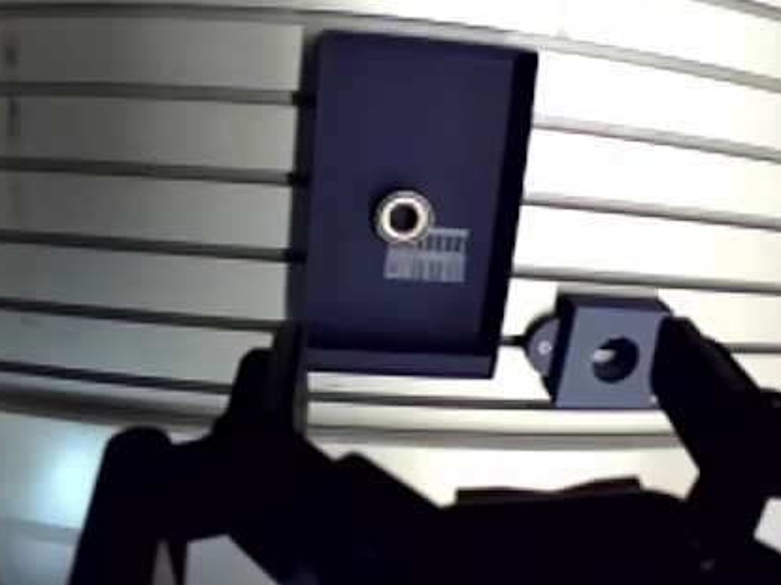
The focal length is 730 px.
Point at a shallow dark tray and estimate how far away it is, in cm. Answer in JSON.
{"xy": [410, 100], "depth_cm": 42.5}
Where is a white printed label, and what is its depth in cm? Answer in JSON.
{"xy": [429, 257], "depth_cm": 45.6}
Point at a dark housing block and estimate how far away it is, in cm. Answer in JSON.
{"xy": [578, 384], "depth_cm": 46.9}
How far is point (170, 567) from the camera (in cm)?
10.0
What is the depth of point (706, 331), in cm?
49.0
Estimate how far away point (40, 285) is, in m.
0.459
